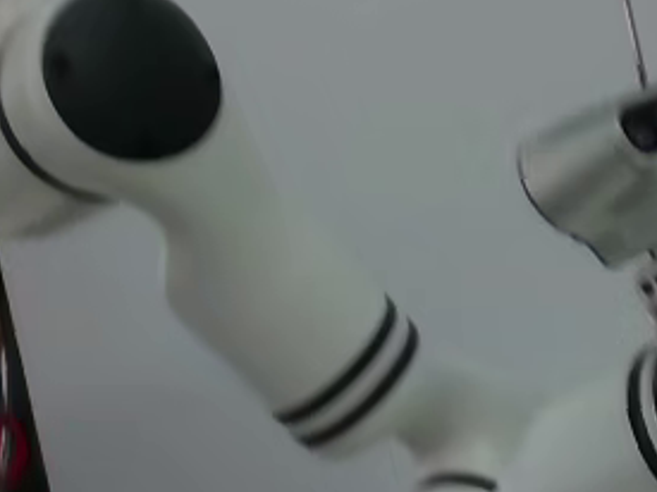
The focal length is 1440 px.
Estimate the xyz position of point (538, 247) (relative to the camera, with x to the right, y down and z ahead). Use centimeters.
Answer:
(12.2, 0.1, 83.7)

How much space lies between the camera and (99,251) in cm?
86.2

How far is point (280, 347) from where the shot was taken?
0.52 m

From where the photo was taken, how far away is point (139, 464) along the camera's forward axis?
0.87 meters

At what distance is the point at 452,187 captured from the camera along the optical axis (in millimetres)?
840

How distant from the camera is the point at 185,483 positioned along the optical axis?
0.87 m

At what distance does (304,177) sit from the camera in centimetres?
85.0

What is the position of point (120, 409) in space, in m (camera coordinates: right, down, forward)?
(-0.122, 0.096, 0.869)

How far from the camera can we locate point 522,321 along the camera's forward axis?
0.84m

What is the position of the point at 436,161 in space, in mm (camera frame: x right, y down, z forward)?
(63, -49, 841)

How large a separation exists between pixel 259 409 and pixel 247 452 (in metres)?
0.03

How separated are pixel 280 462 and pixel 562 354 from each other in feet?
0.58

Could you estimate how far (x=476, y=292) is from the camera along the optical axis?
2.768 ft

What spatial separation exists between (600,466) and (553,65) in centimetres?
36.2

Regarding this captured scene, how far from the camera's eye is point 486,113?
835 millimetres
